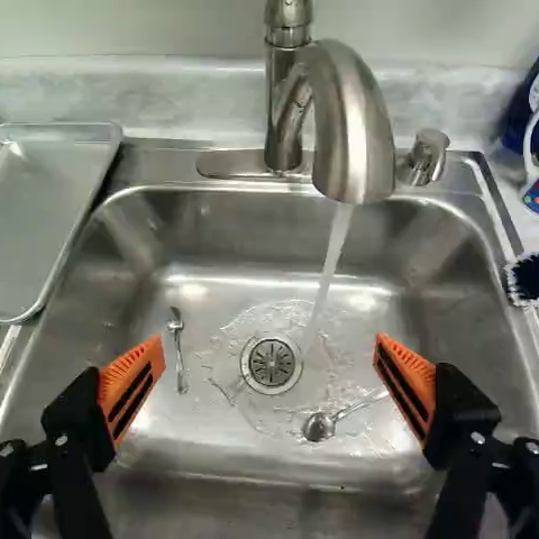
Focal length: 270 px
If a flash went off at the camera, which object would its light reach first, the drain or the faucet? the faucet
If this photo were rotated 180 degrees, which would then sit nearer the top edge, the faucet or the drain? the drain
